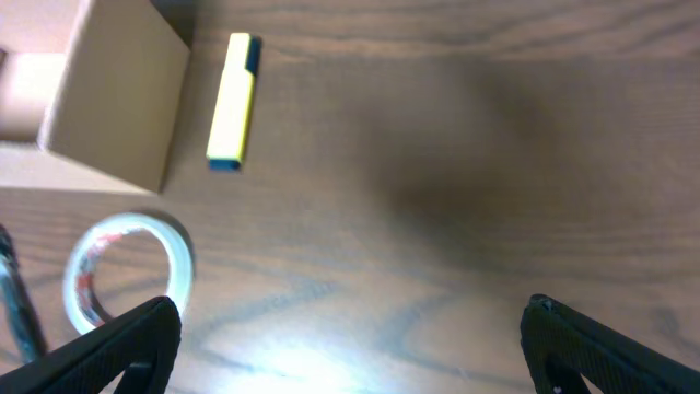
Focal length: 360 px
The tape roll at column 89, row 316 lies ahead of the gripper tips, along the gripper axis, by 12.5 cm.
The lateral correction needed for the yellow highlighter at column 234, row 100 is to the left.
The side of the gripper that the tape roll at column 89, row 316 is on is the left.
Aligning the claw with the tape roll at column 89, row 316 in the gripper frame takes 19.1 cm left and 11.8 cm down.
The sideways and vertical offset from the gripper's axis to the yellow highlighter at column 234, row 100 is 8.8 cm left and 2.4 cm up.
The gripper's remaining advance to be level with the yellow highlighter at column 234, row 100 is 20.8 cm.
